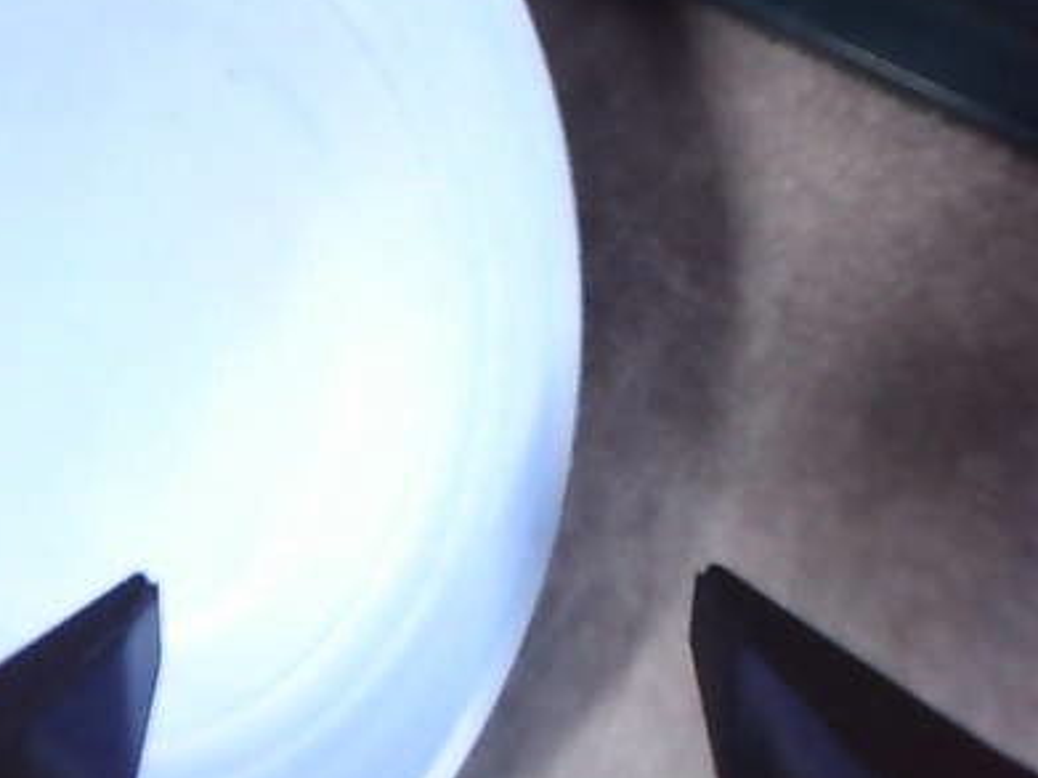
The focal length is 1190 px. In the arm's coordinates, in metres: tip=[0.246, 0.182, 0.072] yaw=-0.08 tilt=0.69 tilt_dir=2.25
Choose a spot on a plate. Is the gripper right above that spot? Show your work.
Plate: pixel (94, 205)
Going straight down, the gripper lands at: (545, 583)
Error right in the picture ~ -0.088 m
Error up in the picture ~ 0.057 m
Picture right, in the arm's axes = (cos(yaw), sin(yaw)) = (cos(-0.08), sin(-0.08)) = (0.997, -0.080)
Picture up, in the arm's axes = (-sin(yaw), cos(yaw)) = (0.080, 0.997)
Move = error right * picture right + error up * picture up = -0.088 * (0.997, -0.080) + 0.057 * (0.080, 0.997) = (-0.083, 0.064) m
New position = tip + move = (0.246, 0.182) + (-0.083, 0.064) = (0.163, 0.246) m
Length of the move = sqrt((-0.083)**2 + 0.064**2) = 0.105 m
Lined up (within 0.02 m)? 0.105 >= 0.02, so no
